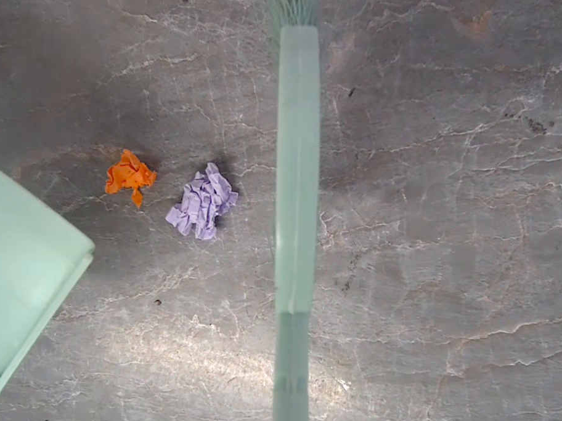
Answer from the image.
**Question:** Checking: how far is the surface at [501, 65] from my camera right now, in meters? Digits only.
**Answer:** 0.248

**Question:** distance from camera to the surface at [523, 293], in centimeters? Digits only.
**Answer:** 25.2

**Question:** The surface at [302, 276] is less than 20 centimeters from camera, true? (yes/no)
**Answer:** Yes

